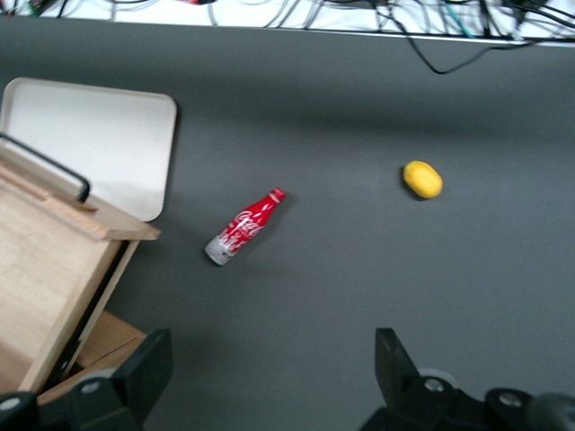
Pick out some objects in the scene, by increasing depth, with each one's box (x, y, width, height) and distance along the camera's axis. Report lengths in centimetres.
1. wooden box: [0, 138, 159, 255]; 49.9 cm
2. red Coca-Cola bottle: [205, 188, 80, 78]; 67.7 cm
3. yellow lemon: [402, 161, 41, 37]; 67.8 cm
4. white tray: [0, 78, 176, 143]; 73.2 cm

